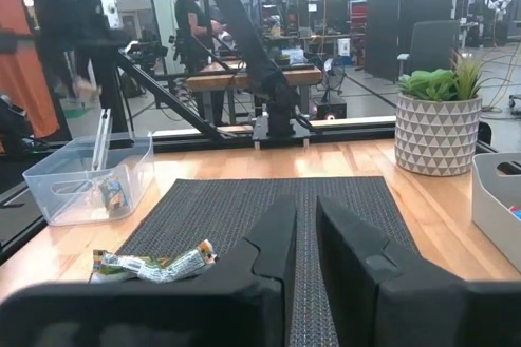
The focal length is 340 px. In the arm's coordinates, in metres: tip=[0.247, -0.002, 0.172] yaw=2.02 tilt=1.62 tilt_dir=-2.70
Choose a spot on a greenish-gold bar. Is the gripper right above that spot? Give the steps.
Greenish-gold bar: pixel (152, 265)
Going straight down, the gripper lands: below the image
Offset right in the image ≈ -0.154 m
Offset up in the image ≈ 0.216 m
Image right, in the arm's axes = (cos(yaw), sin(yaw)) = (cos(2.02), sin(2.02)) = (-0.434, 0.901)
Image up, in the arm's axes = (-sin(yaw), cos(yaw)) = (-0.901, -0.434)
Move = offset right × image right + offset up × image up = -0.154 × (-0.434, 0.901) + 0.216 × (-0.901, -0.434) = (-0.128, -0.232) m
Goal = tip + move = (0.247, -0.002) + (-0.128, -0.232) = (0.119, -0.234) m
Distance to move = √((-0.128)² + (-0.232)²) = 0.265 m
Lined up (within 0.02 m)? 0.265 ≥ 0.02, so no
